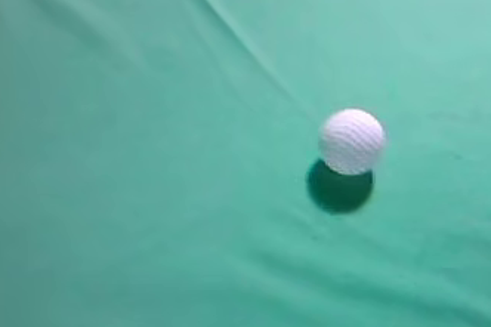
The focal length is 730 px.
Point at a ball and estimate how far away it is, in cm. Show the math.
Pixel: (352, 135)
Edge pixels: (353, 108), (353, 175)
Size in pixels = 175 − 108 = 67 px
True size ≈ 3.9 cm
Distance from the camera = focal length × true size ÷ size in pixels = 730 × 3.9 ÷ 67 = 42.5 cm
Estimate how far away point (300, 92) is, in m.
0.49
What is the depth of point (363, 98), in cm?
49.2
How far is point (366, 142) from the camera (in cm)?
41.7
